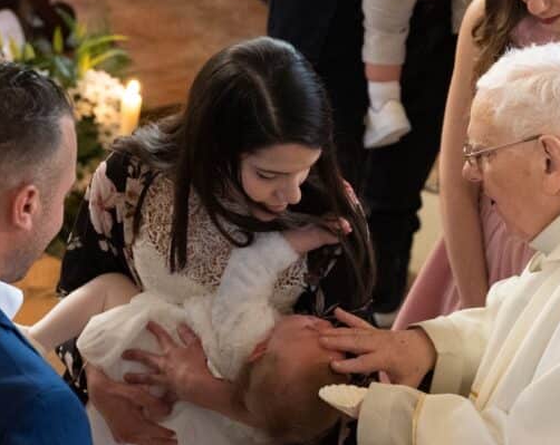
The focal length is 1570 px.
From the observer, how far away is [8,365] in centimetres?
200

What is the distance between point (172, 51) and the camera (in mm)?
6710

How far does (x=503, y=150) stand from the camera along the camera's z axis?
249 centimetres

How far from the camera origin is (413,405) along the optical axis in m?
2.54

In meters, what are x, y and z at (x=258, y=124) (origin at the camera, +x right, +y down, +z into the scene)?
(-0.04, -0.17, 2.74)

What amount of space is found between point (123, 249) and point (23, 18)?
10.3 feet

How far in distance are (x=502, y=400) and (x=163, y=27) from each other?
4613mm

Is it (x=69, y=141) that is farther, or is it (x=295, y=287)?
(x=295, y=287)

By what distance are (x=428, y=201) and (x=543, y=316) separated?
3.46m

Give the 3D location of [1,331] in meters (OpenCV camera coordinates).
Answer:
(-0.36, 0.14, 2.03)

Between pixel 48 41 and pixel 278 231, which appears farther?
pixel 48 41

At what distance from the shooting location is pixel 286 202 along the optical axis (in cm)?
282

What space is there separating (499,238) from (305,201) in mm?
795

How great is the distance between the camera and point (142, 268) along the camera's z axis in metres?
2.98

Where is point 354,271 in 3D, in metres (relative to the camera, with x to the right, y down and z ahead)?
(0.14, 0.09, 2.95)

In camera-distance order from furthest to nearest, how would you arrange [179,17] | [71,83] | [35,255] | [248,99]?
1. [179,17]
2. [71,83]
3. [248,99]
4. [35,255]

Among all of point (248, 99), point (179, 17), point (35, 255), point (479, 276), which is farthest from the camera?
point (179, 17)

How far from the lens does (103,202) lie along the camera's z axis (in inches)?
120

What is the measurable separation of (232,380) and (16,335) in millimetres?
853

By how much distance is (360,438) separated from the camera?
252cm

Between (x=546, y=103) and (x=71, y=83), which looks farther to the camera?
(x=71, y=83)

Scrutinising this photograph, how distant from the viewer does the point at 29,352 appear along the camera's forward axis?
2052mm

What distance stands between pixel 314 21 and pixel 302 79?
1.95m
